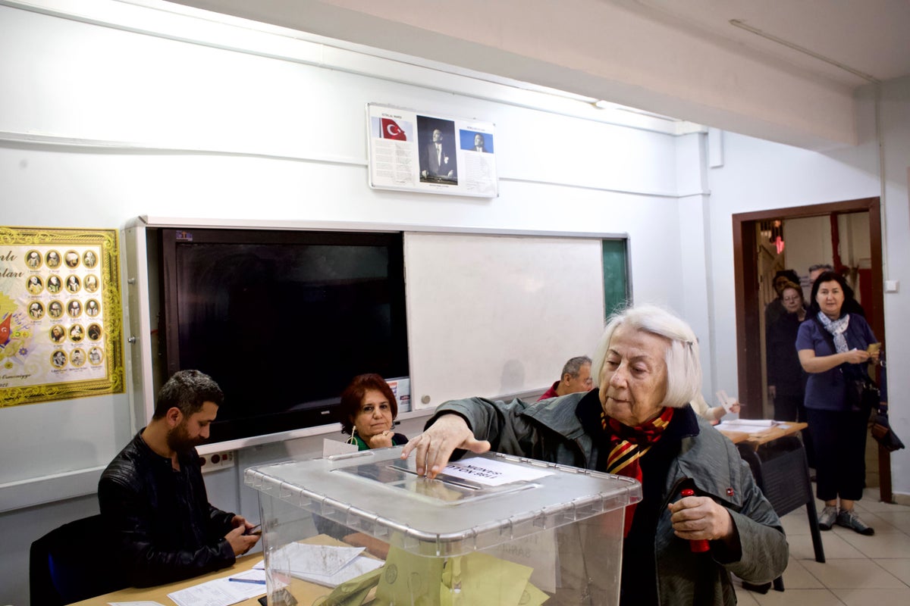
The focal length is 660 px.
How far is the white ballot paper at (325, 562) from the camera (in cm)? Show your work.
Endpoints: (269, 556), (383, 564)
Physical size: about 18.1 cm
Size in pixels = sqrt((383 - 269)^2 + (564 - 556)^2) = 114 px
Distance = focal length * physical size / size in pixels = 660 * 18.1 / 114 = 104.8 cm
